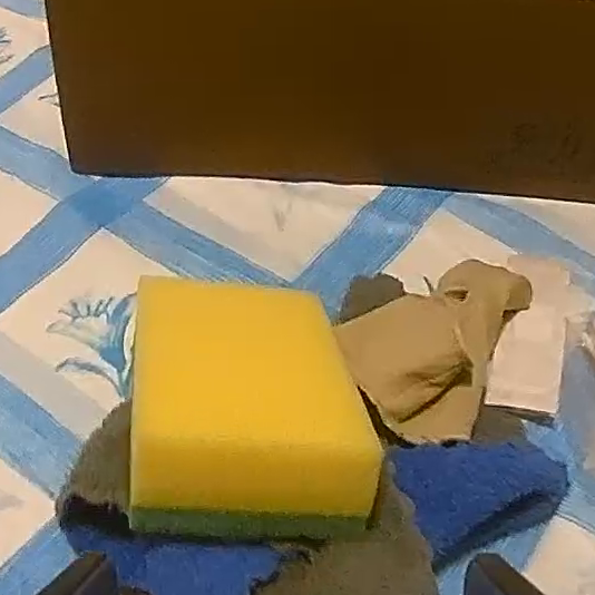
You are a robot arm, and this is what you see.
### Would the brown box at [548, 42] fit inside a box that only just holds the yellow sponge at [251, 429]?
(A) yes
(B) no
(B)

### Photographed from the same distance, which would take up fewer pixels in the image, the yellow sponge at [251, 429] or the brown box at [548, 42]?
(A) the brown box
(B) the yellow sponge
(B)

